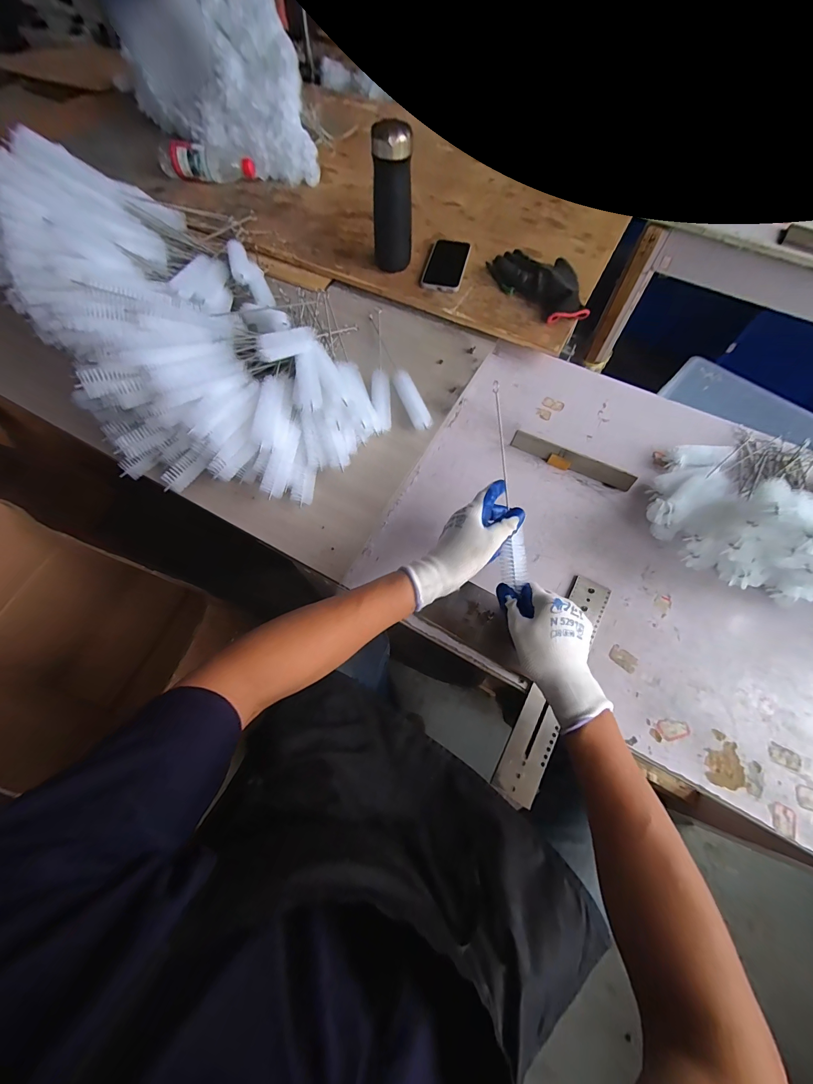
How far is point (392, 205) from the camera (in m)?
0.655
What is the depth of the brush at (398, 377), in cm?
66.0
